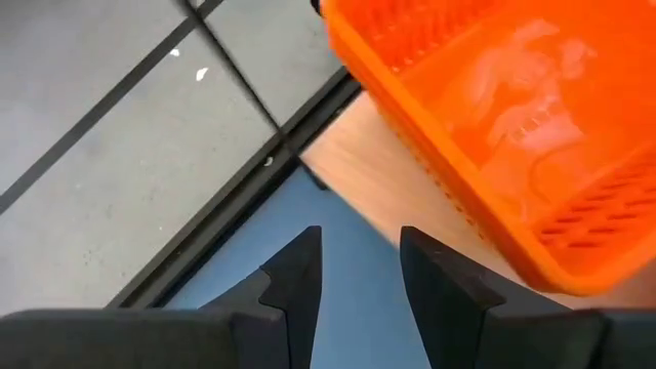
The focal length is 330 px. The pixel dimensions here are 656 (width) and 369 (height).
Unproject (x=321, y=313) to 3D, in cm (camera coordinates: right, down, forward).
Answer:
(-0.5, 7.2, 19.1)

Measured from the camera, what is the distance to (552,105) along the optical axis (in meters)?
0.142

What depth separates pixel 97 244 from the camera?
1.163 meters

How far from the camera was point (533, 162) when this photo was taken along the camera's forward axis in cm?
13.7

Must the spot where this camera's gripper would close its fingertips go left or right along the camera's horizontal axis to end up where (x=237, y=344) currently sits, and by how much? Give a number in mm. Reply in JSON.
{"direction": "left", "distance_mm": 21}

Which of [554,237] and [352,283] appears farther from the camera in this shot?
[352,283]

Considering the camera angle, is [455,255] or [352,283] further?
[352,283]

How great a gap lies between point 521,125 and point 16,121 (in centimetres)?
185.1

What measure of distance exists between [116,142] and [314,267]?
1434 mm

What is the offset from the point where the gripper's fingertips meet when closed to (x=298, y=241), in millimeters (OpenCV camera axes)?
(-19, -4, -16)

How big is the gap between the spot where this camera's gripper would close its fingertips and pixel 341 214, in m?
0.095

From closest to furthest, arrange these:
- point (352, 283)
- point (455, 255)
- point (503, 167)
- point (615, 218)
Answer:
1. point (455, 255)
2. point (615, 218)
3. point (503, 167)
4. point (352, 283)

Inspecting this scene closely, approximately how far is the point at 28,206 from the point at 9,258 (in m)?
0.196

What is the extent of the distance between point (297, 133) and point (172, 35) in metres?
1.398

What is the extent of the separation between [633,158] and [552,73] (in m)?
0.047

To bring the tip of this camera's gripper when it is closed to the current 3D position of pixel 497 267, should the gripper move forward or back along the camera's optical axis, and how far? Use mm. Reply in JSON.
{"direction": "forward", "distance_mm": 30}

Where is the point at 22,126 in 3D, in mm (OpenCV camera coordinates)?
(-1264, -250, 1342)

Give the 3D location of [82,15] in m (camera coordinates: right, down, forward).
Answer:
(-1.087, -0.752, 1.434)

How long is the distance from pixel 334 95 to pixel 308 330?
15.9 cm

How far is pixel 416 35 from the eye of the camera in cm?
14.1

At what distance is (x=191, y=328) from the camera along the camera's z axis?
0.114ft

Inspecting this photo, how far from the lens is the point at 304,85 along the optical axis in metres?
1.134

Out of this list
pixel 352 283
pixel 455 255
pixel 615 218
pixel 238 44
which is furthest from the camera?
pixel 238 44

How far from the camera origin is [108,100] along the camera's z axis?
1.299 m

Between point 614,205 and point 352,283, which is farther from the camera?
point 352,283

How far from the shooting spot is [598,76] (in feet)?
0.464

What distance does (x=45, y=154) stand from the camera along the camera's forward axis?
1.286m
